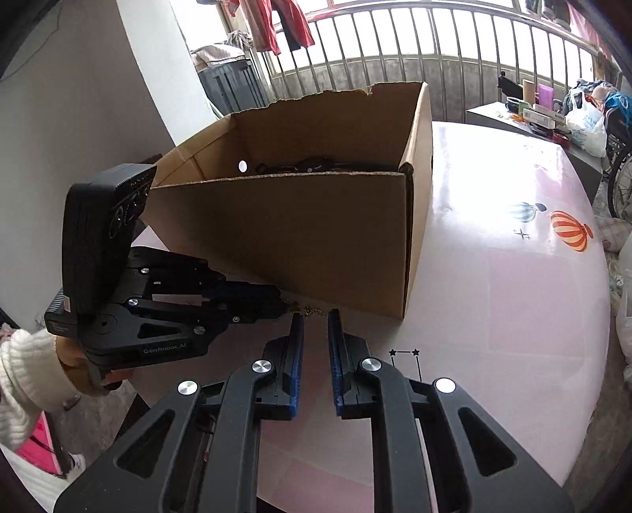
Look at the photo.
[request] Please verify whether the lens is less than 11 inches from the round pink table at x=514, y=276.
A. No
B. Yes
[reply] B
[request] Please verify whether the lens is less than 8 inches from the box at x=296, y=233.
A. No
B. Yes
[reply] B
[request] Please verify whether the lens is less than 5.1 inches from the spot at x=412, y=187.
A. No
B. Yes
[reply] B
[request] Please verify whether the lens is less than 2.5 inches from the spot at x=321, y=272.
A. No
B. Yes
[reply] A
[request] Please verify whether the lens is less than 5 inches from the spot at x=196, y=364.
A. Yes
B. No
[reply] B
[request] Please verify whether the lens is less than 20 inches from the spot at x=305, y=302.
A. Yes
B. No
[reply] A
